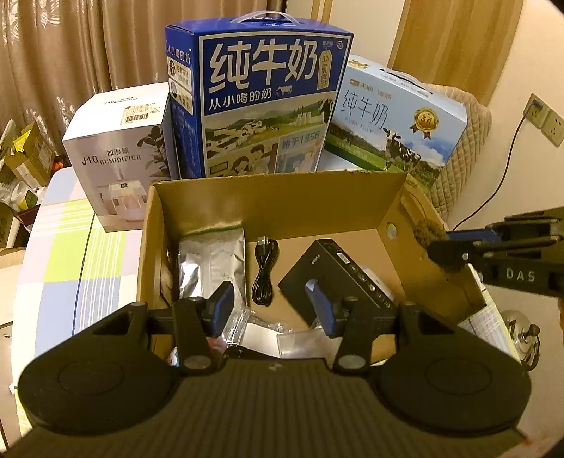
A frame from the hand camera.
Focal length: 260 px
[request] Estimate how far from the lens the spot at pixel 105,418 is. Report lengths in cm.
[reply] Roughly 3.4 centimetres.
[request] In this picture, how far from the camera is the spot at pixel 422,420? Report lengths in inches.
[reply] Looks like 1.4 inches.
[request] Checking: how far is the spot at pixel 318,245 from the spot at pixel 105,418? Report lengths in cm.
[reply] Roughly 26.7 centimetres in a straight line.
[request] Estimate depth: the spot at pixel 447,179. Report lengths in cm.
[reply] About 74.1 centimetres.
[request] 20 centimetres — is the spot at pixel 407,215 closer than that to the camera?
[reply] No
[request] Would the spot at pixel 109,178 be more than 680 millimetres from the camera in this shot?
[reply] No
